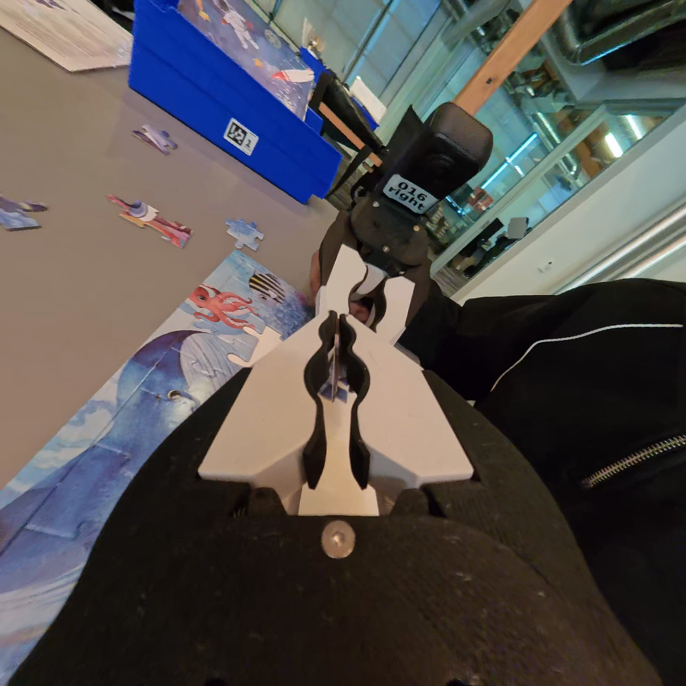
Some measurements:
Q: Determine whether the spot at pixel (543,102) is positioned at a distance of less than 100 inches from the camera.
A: Nope.
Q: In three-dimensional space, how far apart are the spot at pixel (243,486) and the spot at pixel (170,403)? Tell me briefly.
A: approx 5.0 inches
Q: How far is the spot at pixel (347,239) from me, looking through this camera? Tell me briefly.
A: Roughly 8.7 inches.
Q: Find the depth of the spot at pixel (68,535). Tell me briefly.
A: Roughly 4.3 inches from the viewpoint.
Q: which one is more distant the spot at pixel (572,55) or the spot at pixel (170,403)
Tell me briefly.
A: My answer is the spot at pixel (572,55).
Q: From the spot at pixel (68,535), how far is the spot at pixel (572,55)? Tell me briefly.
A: approx 186.1 inches
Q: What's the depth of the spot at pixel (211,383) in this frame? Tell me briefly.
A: About 7.4 inches from the camera.
